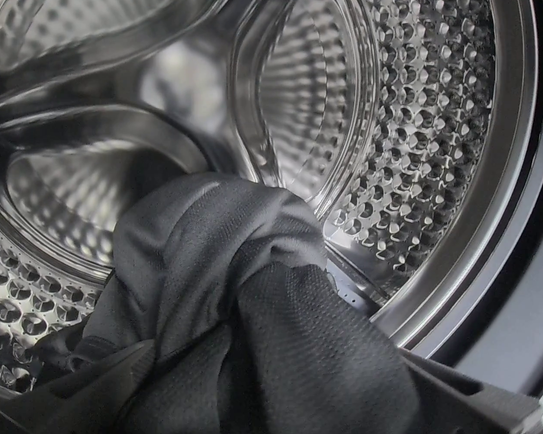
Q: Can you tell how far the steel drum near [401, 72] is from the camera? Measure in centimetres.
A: approx. 22.7 centimetres
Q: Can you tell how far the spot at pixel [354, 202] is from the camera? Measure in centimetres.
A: approx. 30.0 centimetres
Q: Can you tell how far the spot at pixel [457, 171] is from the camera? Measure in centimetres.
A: approx. 19.3 centimetres
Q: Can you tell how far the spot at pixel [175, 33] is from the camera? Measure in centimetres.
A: approx. 15.3 centimetres
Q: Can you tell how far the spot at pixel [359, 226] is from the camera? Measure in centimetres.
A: approx. 28.3 centimetres
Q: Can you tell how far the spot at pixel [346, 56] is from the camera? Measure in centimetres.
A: approx. 27.7 centimetres
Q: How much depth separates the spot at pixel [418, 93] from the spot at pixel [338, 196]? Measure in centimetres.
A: approx. 10.4 centimetres
